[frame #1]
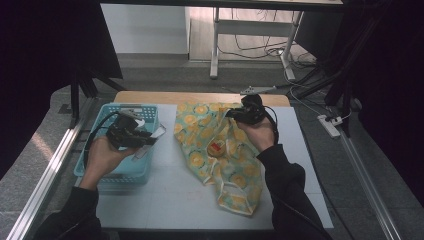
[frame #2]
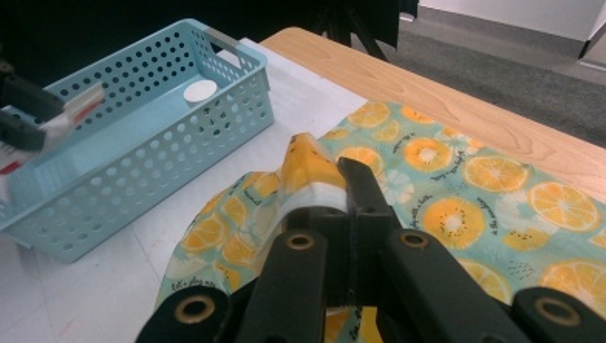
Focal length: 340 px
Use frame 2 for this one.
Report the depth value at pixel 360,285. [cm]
about 8 centimeters
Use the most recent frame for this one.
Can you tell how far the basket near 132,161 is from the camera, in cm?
about 31 centimeters
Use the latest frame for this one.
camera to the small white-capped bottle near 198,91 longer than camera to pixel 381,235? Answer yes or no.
yes
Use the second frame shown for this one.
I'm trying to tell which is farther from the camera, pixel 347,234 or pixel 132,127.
pixel 132,127
